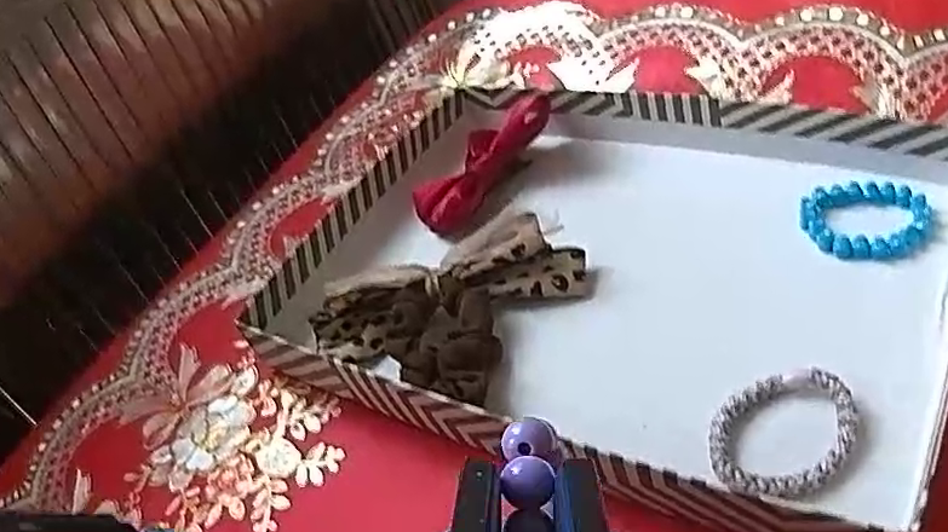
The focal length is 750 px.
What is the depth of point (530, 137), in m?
0.44
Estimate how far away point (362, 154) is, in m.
0.54
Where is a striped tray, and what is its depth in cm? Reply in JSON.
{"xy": [635, 376], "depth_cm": 31.9}
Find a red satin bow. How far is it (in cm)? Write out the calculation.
Position in the image: (446, 202)
Opposite edges: (423, 223), (547, 102)
Span in the image = √((547 - 423)² + (223 - 102)²) = 173 px
Actual span ≈ 10.4 cm
Distance = focal length · actual span / span in the image = 750 · 10.4 / 173 = 45.1 cm
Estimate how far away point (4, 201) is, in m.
0.49
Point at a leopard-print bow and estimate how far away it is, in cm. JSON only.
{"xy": [419, 316], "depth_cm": 35.8}
